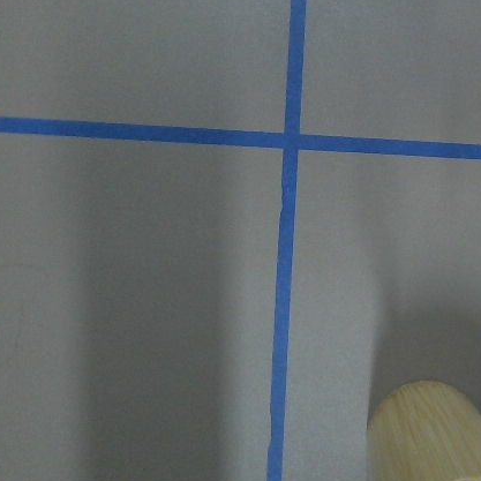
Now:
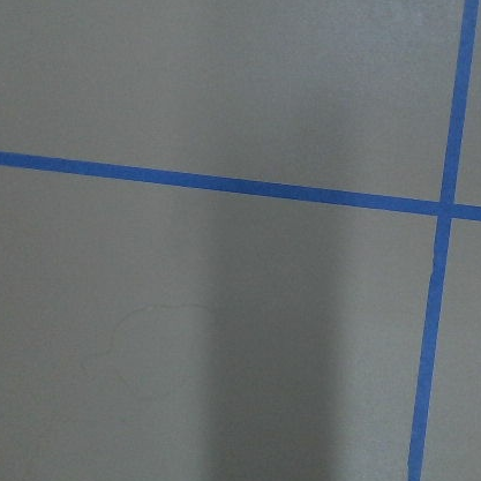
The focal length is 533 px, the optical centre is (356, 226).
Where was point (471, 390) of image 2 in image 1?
[330, 328]
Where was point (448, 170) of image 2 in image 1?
[290, 98]
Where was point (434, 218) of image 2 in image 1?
[280, 151]
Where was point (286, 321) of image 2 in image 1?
[127, 273]
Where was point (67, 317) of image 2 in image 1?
out of view
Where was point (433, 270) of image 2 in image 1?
[282, 206]
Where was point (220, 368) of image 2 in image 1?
[57, 331]
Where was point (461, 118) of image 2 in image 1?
[300, 41]
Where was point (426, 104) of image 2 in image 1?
[261, 27]
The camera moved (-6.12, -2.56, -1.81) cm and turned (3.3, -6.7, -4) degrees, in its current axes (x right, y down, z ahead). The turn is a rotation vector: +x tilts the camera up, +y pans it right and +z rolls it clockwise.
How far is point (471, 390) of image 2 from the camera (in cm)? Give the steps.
In image 1: (330, 328)
Lens distortion: small
Without the rotation = (330, 328) rotated by (-3.3, 6.7, 4) degrees = (384, 360)
Parallax in x = 384 - 471 = -87 px
Pixels from centre = 384 - 356 = 28 px
Depth = (focal length * move right - pixels from centre * move ahead) / parallax = (533 * (-6.12) - 28 * (-1.81)) / (-87) = (-3261.96 - (-50.68)) / (-87) = -3211.28 / (-87) = 36.9 cm
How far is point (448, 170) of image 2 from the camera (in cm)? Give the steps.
In image 1: (290, 98)
Lens distortion: small
Without the rotation = (290, 98) rotated by (-3.3, 6.7, 4) degrees = (361, 129)
Parallax in x = 361 - 448 = -87 px
Pixels from centre = 361 - 356 = 5 px
Depth = (focal length * move right - pixels from centre * move ahead) / parallax = (533 * (-6.12) - 5 * (-1.81)) / (-87) = (-3261.96 - (-9.05)) / (-87) = -3252.91 / (-87) = 37.4 cm
